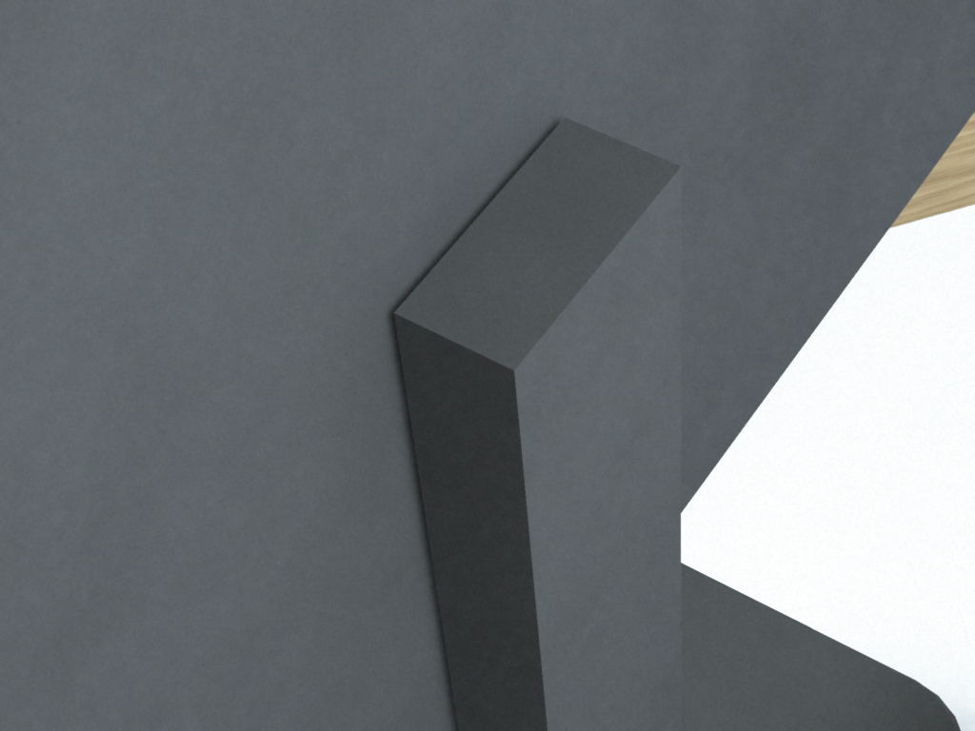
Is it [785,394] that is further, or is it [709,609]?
[785,394]

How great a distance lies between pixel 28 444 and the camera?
31.4cm

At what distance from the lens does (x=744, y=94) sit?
1.628 feet

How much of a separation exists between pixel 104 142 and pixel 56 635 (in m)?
0.083

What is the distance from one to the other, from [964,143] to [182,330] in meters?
1.492

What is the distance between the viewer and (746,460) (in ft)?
2.332

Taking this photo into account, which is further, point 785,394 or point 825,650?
point 785,394

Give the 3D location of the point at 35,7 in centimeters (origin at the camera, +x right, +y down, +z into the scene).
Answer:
(-5.5, -4.4, 27.6)

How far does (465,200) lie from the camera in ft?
1.311

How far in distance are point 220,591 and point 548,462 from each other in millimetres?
67

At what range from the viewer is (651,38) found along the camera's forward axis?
0.440 metres

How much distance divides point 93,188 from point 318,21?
50 mm

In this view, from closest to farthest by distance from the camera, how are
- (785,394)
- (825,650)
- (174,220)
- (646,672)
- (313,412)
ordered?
(174,220) → (313,412) → (646,672) → (825,650) → (785,394)

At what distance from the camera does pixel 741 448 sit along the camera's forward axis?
2.342 feet

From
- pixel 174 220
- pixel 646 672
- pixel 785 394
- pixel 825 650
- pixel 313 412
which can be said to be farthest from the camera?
pixel 785 394

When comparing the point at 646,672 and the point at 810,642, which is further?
the point at 810,642

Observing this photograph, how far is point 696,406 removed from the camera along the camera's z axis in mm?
557

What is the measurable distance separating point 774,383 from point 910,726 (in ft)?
0.363

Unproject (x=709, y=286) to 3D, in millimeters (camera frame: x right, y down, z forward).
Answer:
(52, -19, 529)

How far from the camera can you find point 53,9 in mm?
279

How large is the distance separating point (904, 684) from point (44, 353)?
15.48 inches

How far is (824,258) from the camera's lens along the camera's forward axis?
0.597 meters

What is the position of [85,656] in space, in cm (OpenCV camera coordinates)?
(-6.3, 4.5, 35.1)
